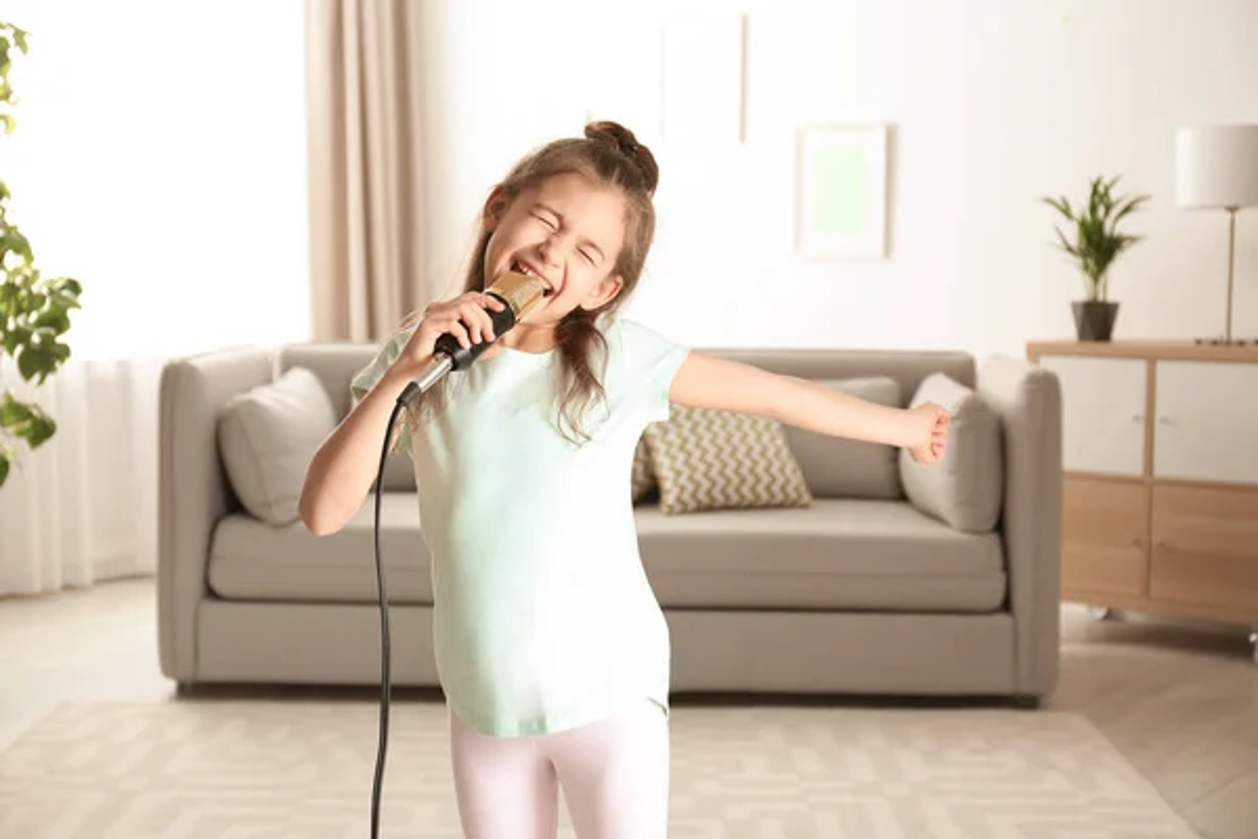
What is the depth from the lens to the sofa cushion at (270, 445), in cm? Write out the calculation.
Opposite edges: (291, 367), (291, 524)
Physical span across the view ≈ 35.6 cm
Span in the image = 524 − 367 = 157 px
Focal length ≈ 1660 px
Depth = focal length × physical span ÷ span in the image = 1660 × 35.6 ÷ 157 = 376.4 cm
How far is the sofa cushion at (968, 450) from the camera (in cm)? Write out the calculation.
Opposite edges: (950, 377), (950, 526)
Physical span across the view ≈ 33.8 cm
Span in the image = 526 − 377 = 149 px
Depth = focal length × physical span ÷ span in the image = 1660 × 33.8 ÷ 149 = 376.6 cm
